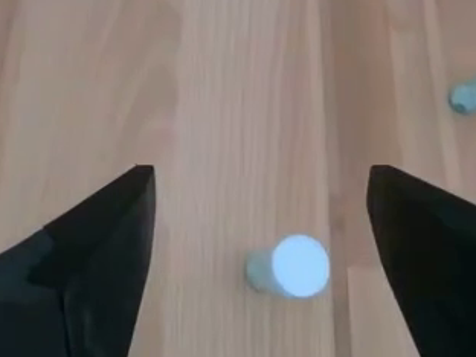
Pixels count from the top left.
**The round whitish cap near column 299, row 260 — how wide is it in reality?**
Around 2.5 centimetres, I'd say.

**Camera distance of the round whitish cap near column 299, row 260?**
About 21.4 centimetres.

